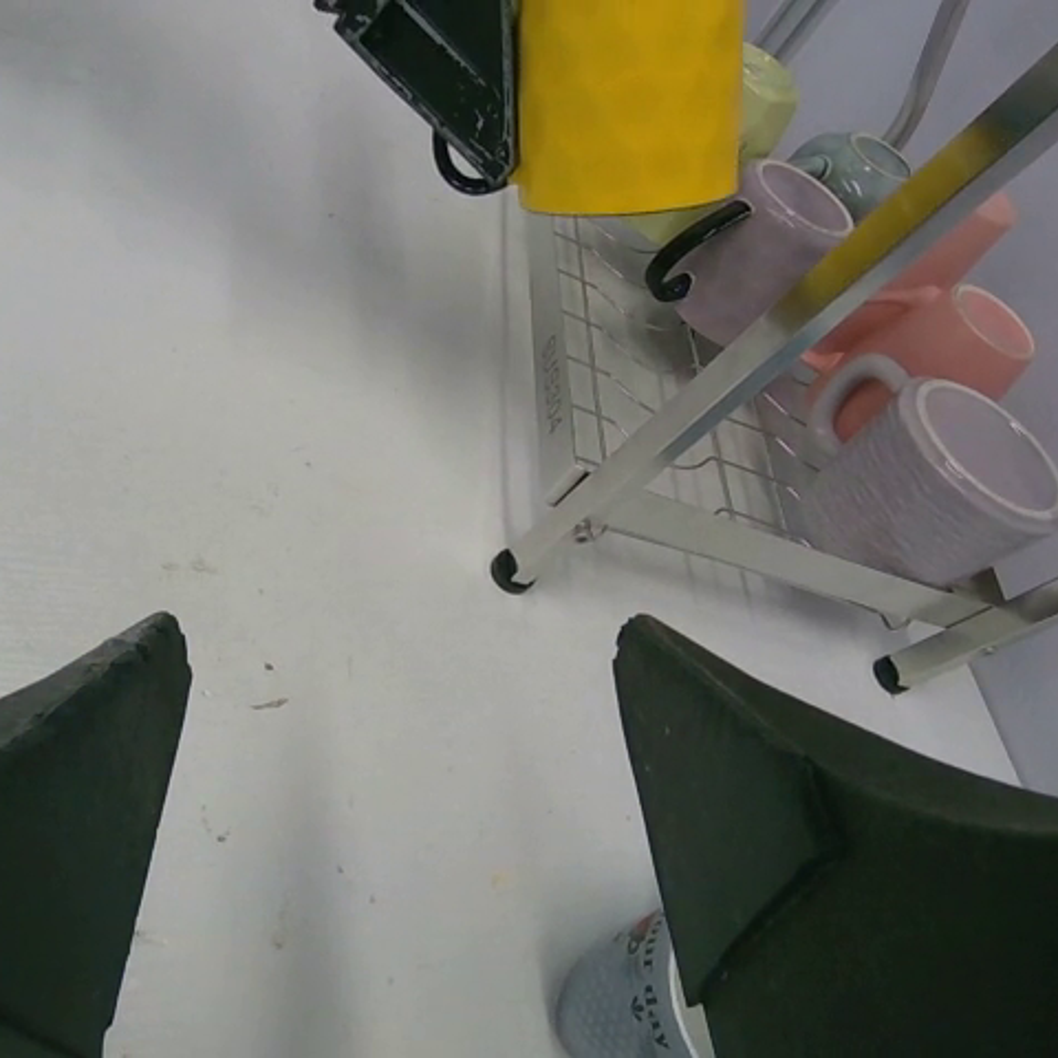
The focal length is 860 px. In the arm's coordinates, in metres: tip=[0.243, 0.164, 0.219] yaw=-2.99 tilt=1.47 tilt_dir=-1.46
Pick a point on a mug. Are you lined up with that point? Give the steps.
Mug: pixel (944, 486)
Spot straight below the gripper: (185, 874)
Error right in the picture ≈ 0.312 m
Error up in the picture ≈ 0.177 m
Picture right, in the arm's axes = (cos(yaw), sin(yaw)) = (cos(-2.99), sin(-2.99)) = (-0.989, -0.151)
Picture up, in the arm's axes = (-sin(yaw), cos(yaw)) = (0.151, -0.989)
Move = error right × picture right + error up × picture up = 0.312 × (-0.989, -0.151) + 0.177 × (0.151, -0.989) = (-0.282, -0.222) m
Goal = tip + move = (0.243, 0.164) + (-0.282, -0.222) = (-0.039, -0.058) m
Length of the move = √((-0.282)² + (-0.222)²) = 0.359 m
Lined up (within 0.02 m)? 0.359 ≥ 0.02, so no
